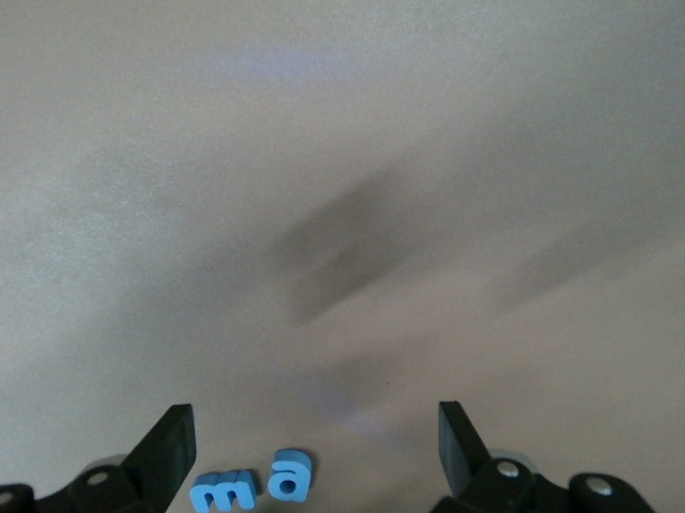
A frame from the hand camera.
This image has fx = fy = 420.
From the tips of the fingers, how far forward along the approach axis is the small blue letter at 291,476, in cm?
Close to 6.3 cm.
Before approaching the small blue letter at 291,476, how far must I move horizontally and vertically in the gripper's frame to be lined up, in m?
You'd move 0.019 m to the left and 0.073 m down.
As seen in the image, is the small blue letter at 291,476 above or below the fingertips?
In the image, the small blue letter at 291,476 is below the fingertips.
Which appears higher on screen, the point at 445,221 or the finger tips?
The point at 445,221 is higher in the 2D image.
